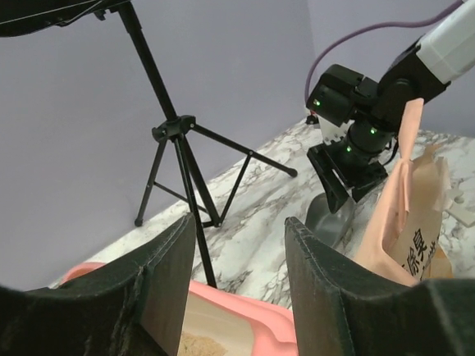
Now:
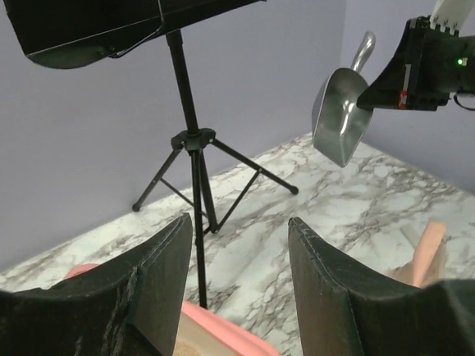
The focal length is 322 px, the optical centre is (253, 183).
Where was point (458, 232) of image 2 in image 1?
[469, 173]
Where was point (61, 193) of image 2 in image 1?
[59, 218]
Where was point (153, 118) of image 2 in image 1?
[138, 128]
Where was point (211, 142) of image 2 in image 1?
[192, 127]
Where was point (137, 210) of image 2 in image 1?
[140, 225]
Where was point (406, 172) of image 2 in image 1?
hidden
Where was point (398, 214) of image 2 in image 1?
hidden
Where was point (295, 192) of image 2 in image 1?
[294, 174]
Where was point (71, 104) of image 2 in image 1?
[54, 124]
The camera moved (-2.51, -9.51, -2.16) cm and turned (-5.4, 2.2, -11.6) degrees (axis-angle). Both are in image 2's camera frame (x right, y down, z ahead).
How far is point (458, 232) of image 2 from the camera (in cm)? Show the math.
Match in image 1: (469, 173)
Lens distortion: small
Without the rotation = (469, 173) rotated by (5.4, -2.2, 11.6) degrees = (452, 185)
Shift in y = 185 - 232 = -47 px
Pixels from centre = 185 - 183 = 2 px
Depth = (focal length × move down - pixels from centre × move ahead) / shift = (322 × (-9.51) - 2 × (-2.16)) / (-47) = (-3062.22 - (-4.32)) / (-47) = -3057.9 / (-47) = 65.1 cm
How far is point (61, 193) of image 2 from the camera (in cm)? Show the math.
Match in image 1: (59, 218)
Lens distortion: small
Without the rotation = (59, 218) rotated by (5.4, -2.2, 11.6) degrees = (42, 146)
Shift in y = 146 - 193 = -47 px
Pixels from centre = 146 - 183 = -37 px
Depth = (focal length × move down - pixels from centre × move ahead) / shift = (322 × (-9.51) - (-37) × (-2.16)) / (-47) = (-3062.22 - 79.92) / (-47) = -3142.14 / (-47) = 66.9 cm
